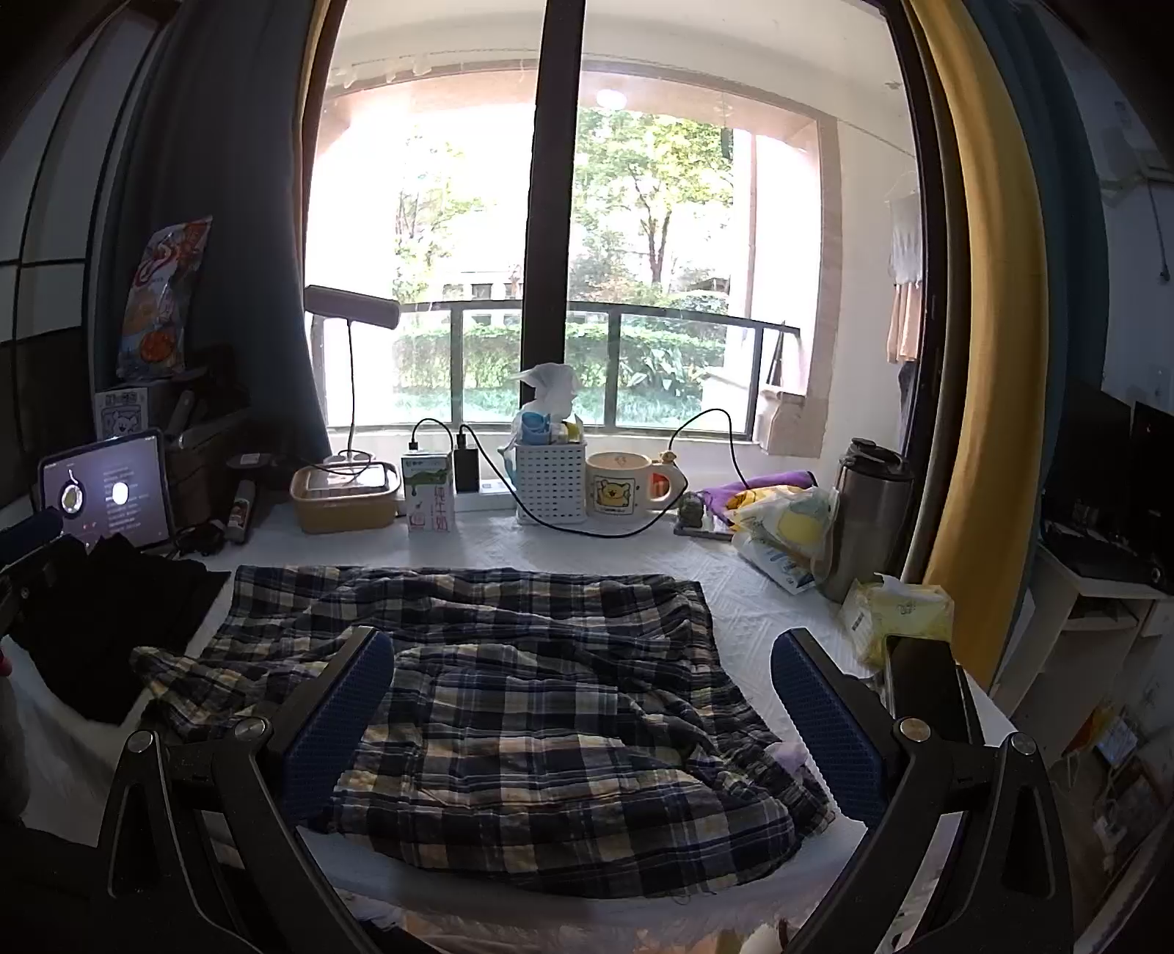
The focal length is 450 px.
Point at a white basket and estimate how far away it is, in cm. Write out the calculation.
Position in the image: (548, 472)
Edges: (549, 445), (551, 523)
Size in pixels = √((551 − 549)² + (523 − 445)²) = 78 px
Real size ≈ 11.0 cm
Distance = focal length × real size / size in pixels = 450 × 11.0 / 78 = 63.5 cm
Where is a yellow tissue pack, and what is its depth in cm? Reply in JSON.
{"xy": [890, 607], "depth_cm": 36.5}
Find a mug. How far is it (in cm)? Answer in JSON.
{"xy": [617, 478], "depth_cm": 63.2}
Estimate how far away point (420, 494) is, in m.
0.59
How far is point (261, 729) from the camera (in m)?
0.06
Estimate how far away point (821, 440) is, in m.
2.18
